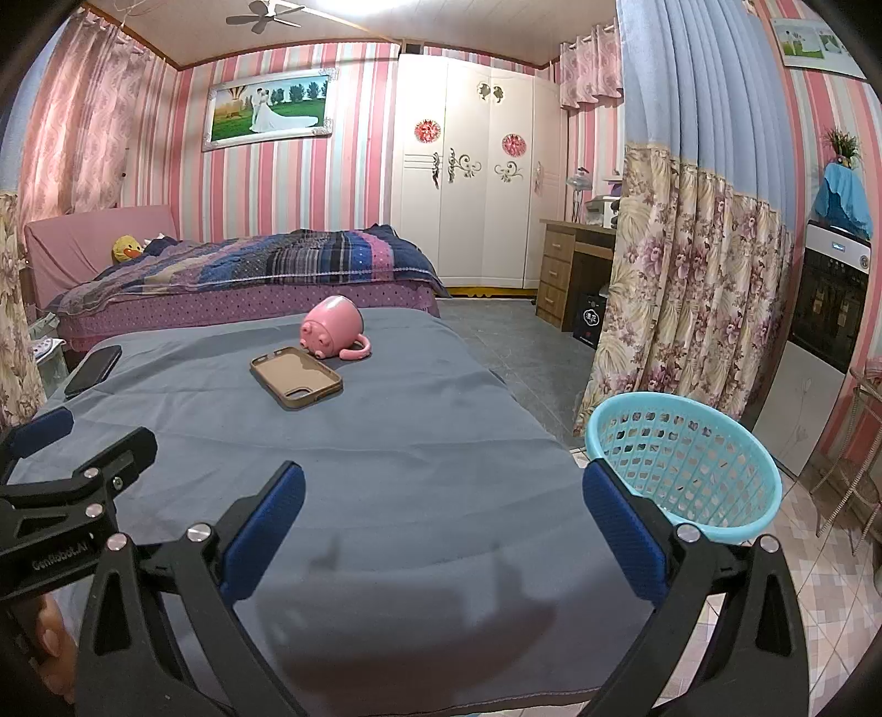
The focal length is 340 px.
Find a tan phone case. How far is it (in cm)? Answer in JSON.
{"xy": [297, 379], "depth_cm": 39.2}
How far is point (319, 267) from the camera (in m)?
1.241
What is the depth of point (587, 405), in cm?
97.3
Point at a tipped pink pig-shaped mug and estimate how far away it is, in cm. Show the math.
Pixel: (333, 328)
Opposite edges: (335, 295), (335, 357)
Size in pixels = 357 − 295 = 62 px
Actual size ≈ 8.7 cm
Distance from the camera = focal length × actual size / size in pixels = 340 × 8.7 / 62 = 47.7 cm
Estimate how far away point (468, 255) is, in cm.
275.9
